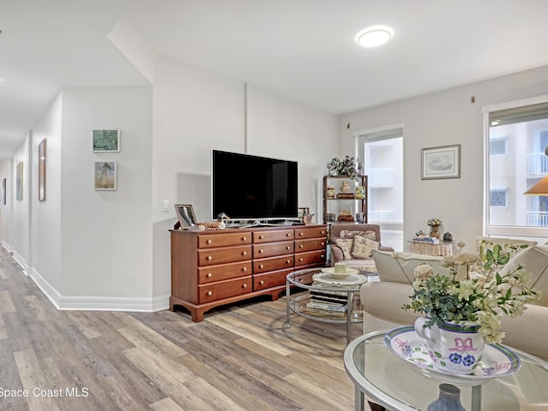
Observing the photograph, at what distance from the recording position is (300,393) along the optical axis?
186 cm

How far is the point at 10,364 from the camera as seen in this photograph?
2.18 metres

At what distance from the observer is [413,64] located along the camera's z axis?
3690 millimetres

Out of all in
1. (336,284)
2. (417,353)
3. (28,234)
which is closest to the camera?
(417,353)

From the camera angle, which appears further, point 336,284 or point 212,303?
point 212,303

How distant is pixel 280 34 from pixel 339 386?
2.89m

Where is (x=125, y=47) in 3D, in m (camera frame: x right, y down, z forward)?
(-1.28, -1.36, 2.72)

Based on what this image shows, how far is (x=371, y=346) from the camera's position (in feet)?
4.55

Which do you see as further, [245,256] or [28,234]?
[28,234]

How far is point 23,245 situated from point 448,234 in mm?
6944

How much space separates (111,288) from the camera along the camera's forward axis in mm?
3390

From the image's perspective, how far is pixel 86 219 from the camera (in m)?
3.42

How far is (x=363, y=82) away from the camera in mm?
4208

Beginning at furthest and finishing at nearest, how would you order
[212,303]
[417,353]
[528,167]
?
[528,167] > [212,303] > [417,353]

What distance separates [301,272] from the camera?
3251mm

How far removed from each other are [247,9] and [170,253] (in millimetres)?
2456

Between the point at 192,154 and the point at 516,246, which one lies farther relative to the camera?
the point at 192,154

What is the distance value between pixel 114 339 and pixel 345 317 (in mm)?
1991

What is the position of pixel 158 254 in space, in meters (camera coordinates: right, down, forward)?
(-1.24, 0.53, 3.40)

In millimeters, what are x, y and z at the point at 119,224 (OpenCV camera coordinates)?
(-1658, 207, 3393)

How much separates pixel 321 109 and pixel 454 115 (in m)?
1.95

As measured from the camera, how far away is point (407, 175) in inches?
191

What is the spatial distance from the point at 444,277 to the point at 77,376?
7.31ft
